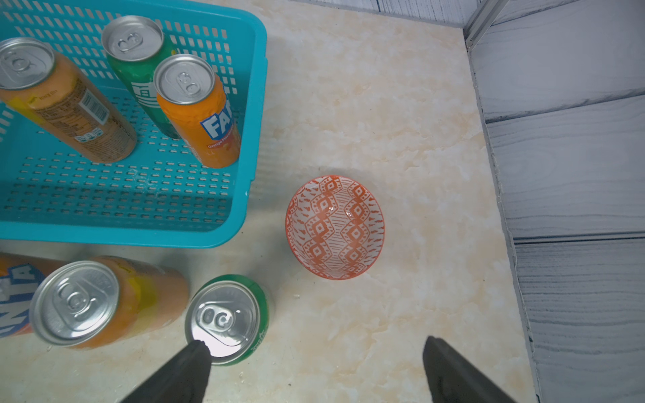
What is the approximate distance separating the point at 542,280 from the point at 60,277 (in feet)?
1.764

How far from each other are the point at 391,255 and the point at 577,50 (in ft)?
1.301

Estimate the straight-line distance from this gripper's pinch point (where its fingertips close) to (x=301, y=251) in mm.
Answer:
170

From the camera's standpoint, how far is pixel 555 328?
31.0 centimetres

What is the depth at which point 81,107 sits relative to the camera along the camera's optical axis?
0.732 feet

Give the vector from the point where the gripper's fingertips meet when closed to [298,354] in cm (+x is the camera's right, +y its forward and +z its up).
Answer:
(-2.4, 17.3, -10.4)

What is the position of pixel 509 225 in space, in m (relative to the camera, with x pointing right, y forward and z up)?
(0.304, 0.357, -0.017)

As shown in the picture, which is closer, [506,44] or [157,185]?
[157,185]

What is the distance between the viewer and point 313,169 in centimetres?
33.3

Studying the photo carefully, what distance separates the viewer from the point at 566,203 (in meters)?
0.323

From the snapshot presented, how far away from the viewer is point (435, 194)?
13.73 inches

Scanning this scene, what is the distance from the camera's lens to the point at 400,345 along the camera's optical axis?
0.934 feet

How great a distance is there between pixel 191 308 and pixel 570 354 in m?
0.469

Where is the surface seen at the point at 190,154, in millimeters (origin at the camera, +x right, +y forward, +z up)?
(-177, 313, 76)

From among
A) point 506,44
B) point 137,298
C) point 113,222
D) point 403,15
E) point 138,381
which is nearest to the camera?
point 137,298

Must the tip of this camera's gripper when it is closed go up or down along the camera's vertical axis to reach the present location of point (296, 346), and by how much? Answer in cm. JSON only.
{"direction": "down", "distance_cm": 9.7}

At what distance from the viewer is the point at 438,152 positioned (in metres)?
0.371

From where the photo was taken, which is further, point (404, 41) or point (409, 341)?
point (404, 41)

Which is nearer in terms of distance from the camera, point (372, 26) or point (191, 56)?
point (191, 56)

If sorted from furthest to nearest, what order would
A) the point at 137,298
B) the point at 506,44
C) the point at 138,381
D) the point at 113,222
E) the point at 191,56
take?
the point at 506,44 → the point at 113,222 → the point at 138,381 → the point at 191,56 → the point at 137,298

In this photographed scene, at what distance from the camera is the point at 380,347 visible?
28.1 centimetres

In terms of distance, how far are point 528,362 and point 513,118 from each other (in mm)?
349

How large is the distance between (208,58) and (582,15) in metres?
0.536

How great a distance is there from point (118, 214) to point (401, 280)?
37.5 cm

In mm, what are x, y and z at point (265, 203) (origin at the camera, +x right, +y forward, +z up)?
(-73, 311, 14)

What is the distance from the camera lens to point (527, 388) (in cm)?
29.0

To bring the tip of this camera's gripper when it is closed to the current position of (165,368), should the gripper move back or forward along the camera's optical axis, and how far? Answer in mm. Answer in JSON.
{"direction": "back", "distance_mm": 26}
